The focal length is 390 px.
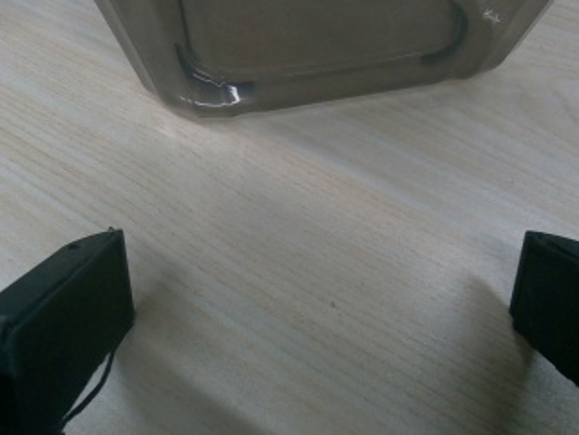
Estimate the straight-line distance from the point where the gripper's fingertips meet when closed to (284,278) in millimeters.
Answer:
16

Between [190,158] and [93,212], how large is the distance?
31mm

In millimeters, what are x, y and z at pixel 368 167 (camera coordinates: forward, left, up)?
(117, -23, 15)

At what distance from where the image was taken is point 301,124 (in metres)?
0.12

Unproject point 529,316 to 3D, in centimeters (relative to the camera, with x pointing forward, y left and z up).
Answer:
(8.3, -5.1, -2.1)

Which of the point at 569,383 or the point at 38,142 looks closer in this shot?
the point at 569,383

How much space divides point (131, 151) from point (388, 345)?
91 mm

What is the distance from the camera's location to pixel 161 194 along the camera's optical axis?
112 mm

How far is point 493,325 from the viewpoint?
0.10 m

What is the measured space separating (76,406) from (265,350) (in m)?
0.04

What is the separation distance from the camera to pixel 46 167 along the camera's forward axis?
0.380 feet

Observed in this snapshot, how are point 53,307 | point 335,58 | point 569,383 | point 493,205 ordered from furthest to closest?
point 335,58 → point 493,205 → point 569,383 → point 53,307

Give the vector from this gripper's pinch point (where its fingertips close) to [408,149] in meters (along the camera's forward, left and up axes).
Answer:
(0.008, -0.029, 0.029)

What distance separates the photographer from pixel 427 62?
134mm

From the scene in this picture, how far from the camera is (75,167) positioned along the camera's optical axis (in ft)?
0.38

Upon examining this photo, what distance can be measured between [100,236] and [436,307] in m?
0.08

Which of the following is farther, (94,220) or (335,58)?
(335,58)

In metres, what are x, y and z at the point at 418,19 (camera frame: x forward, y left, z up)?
(0.143, -0.047, 0.072)

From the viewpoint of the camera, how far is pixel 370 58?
13.5 centimetres

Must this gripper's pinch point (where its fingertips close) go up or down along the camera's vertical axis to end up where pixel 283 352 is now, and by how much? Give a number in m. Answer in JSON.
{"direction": "down", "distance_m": 0.023}

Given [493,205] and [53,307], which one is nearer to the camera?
[53,307]

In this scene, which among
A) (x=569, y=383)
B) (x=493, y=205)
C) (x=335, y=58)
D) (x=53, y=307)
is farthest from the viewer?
(x=335, y=58)

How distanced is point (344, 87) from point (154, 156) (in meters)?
0.07

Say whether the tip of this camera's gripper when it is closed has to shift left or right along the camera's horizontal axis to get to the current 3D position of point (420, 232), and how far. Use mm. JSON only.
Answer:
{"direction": "right", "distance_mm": 28}

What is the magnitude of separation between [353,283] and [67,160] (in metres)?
0.09

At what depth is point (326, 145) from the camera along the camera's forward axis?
0.12 metres

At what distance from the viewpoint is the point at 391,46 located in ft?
0.45
